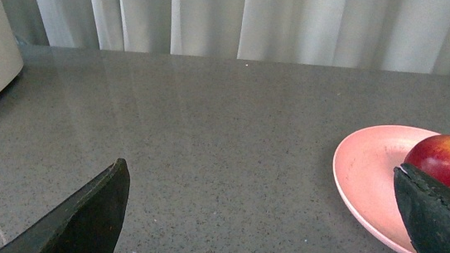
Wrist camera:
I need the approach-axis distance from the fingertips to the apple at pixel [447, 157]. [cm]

21.1 cm

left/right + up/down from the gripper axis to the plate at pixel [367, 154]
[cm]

18.6 cm right, 22.3 cm down

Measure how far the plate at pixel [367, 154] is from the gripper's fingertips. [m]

0.408 m

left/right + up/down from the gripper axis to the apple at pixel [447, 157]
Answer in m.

0.237 m right, 0.166 m down

